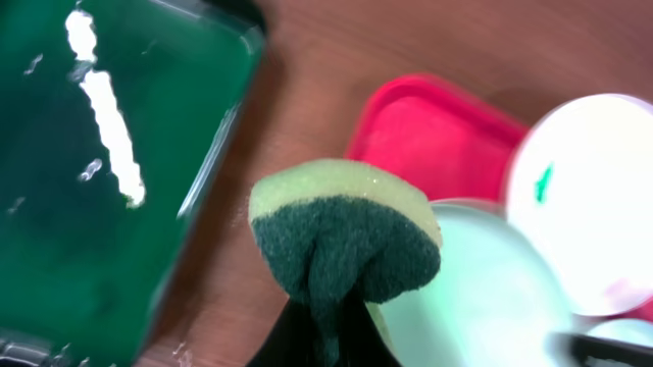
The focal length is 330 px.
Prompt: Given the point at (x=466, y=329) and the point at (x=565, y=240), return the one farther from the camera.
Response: the point at (x=565, y=240)

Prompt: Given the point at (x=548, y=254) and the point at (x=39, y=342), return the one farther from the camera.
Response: the point at (x=548, y=254)

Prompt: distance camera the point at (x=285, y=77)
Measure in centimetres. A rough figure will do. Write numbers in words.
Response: twenty-six centimetres

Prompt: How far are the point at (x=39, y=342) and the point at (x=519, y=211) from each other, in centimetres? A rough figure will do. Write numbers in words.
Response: thirty-five centimetres

